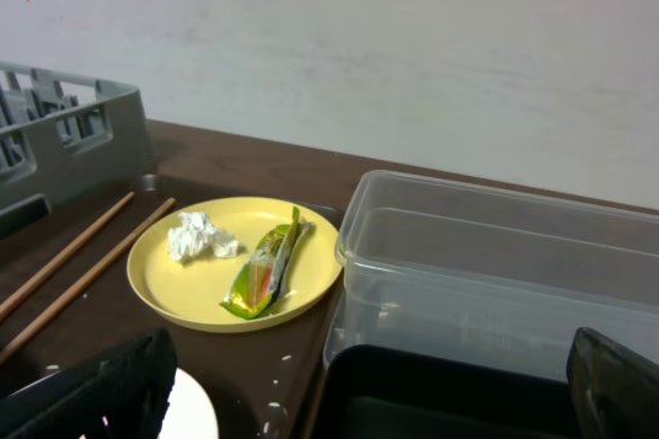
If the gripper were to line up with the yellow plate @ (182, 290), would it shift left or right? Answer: The answer is left.
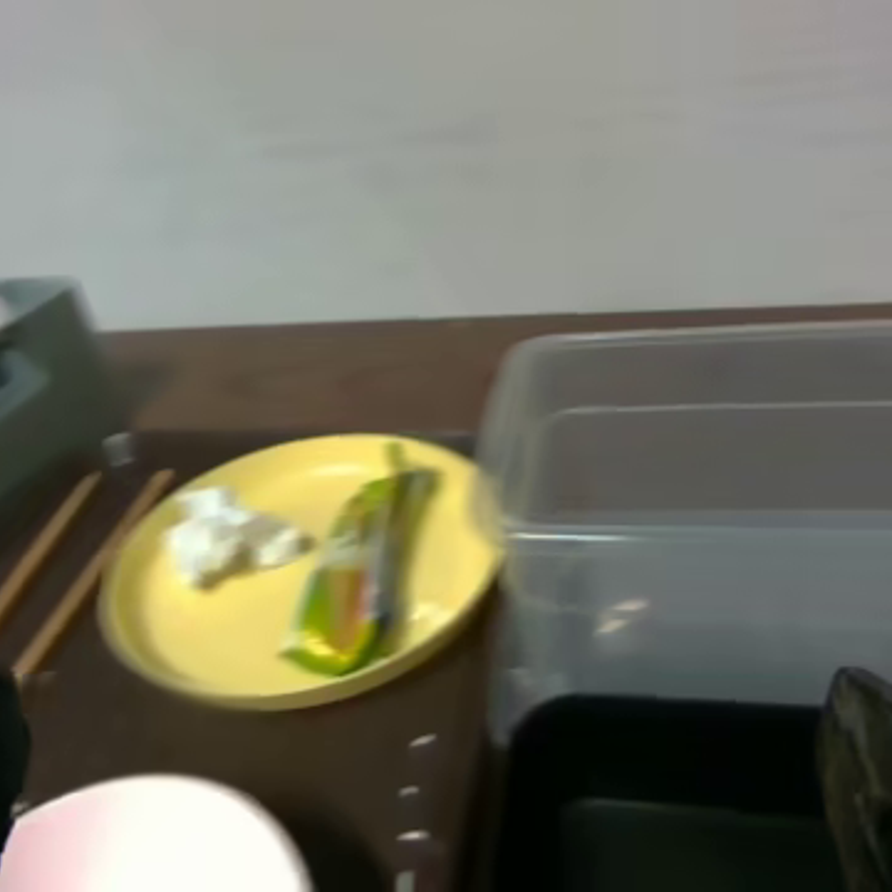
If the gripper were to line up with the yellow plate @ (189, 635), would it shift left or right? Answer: The answer is left.
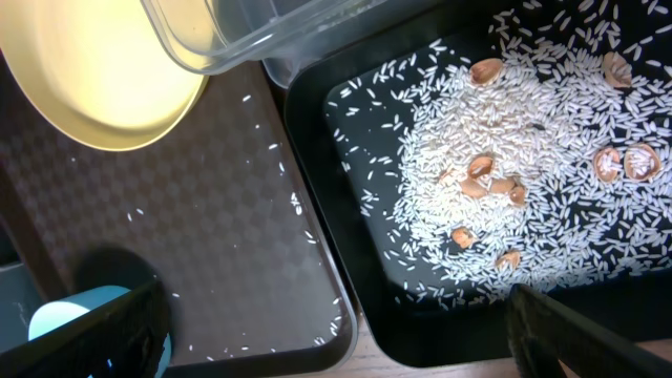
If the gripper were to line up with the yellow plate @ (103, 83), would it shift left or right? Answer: The answer is left.
